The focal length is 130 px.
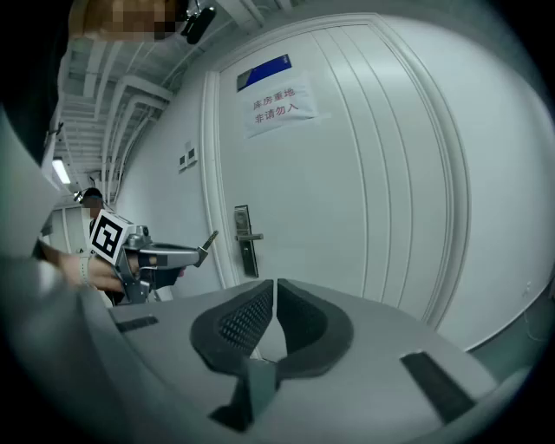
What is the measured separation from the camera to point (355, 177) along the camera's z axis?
1.278ft

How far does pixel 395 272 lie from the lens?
0.361m

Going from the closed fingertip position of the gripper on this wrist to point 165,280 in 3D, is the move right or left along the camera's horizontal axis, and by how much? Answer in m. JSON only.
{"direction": "left", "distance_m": 0.196}

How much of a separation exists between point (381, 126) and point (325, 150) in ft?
0.711

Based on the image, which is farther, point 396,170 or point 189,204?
point 189,204

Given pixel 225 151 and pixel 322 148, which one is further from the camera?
pixel 225 151

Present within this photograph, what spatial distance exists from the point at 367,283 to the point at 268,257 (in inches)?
16.36

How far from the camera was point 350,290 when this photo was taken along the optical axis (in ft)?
1.444

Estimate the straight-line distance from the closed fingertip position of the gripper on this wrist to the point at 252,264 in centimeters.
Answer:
52.8

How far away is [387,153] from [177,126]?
1299 millimetres

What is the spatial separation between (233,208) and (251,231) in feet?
0.470

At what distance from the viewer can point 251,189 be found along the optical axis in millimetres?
555

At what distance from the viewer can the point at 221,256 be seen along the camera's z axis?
0.660 meters

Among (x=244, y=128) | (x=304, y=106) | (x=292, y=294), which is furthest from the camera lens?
(x=244, y=128)

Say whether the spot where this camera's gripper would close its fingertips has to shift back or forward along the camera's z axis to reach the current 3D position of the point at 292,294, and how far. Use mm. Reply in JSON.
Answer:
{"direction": "back", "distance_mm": 23}

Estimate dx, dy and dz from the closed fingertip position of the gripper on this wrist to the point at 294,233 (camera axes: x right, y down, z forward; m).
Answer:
(0.071, 0.003, 0.403)

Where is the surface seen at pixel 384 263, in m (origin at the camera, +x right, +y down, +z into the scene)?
(0.378, 0.156, 0.379)

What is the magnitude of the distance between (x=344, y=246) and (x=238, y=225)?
1.487 feet

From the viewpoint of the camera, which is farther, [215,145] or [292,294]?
[215,145]

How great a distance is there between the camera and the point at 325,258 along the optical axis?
0.472 m

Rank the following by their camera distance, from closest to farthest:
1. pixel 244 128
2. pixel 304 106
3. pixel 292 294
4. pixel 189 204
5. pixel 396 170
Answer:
pixel 292 294 → pixel 396 170 → pixel 304 106 → pixel 244 128 → pixel 189 204

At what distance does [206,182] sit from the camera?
0.625 m

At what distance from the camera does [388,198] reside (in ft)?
1.144

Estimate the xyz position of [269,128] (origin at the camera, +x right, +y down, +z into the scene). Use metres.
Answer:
(-0.037, -0.376, 0.480)

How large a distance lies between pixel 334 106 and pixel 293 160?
25.9 centimetres

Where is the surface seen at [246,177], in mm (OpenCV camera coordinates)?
(-138, -186, 556)

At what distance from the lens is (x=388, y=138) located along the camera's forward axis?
0.313 metres
